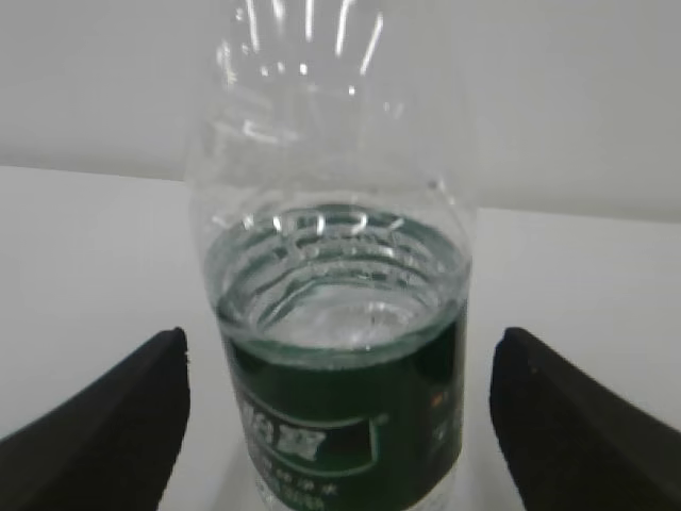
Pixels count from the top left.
(1) How long is a straight line from the fingertips to the bottle at (330, 172) (m)? Just the number.
Solution: 0.225
